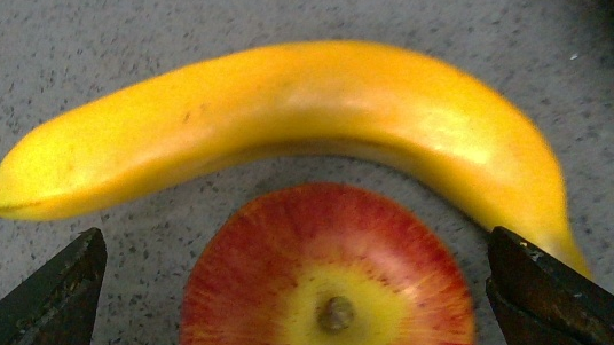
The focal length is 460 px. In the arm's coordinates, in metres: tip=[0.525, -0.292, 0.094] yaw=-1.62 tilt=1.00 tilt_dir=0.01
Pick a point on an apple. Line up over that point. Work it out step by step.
Apple: at (328, 318)
Going straight down, the gripper lands at: (286, 235)
Offset right in the picture ~ 0.008 m
Offset up in the picture ~ -0.018 m
Picture right, in the arm's axes = (cos(yaw), sin(yaw)) = (cos(-1.62), sin(-1.62)) = (-0.049, -0.999)
Picture up, in the arm's axes = (-sin(yaw), cos(yaw)) = (0.999, -0.049)
Move = offset right * picture right + offset up * picture up = 0.008 * (-0.049, -0.999) + (-0.018) * (0.999, -0.049) = (-0.018, -0.007) m
Target = tip + move = (0.525, -0.292) + (-0.018, -0.007) = (0.507, -0.299) m
Length of the move = sqrt((-0.018)**2 + (-0.007)**2) = 0.019 m
Lined up before moving (within 0.02 m)? 0.019 < 0.02, so yes
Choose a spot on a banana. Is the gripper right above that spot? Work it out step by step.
Banana: at (282, 116)
Going straight down, the gripper lands at: (286, 235)
Offset right in the picture ~ 0.000 m
Offset up in the picture ~ 0.042 m
Picture right, in the arm's axes = (cos(yaw), sin(yaw)) = (cos(-1.62), sin(-1.62)) = (-0.049, -0.999)
Picture up, in the arm's axes = (-sin(yaw), cos(yaw)) = (0.999, -0.049)
Move = offset right * picture right + offset up * picture up = 0.000 * (-0.049, -0.999) + 0.042 * (0.999, -0.049) = (0.042, -0.002) m
Target = tip + move = (0.525, -0.292) + (0.042, -0.002) = (0.567, -0.294) m
Length of the move = sqrt(0.042**2 + (-0.002)**2) = 0.042 m
Lined up (within 0.02 m)? 0.042 >= 0.02, so no
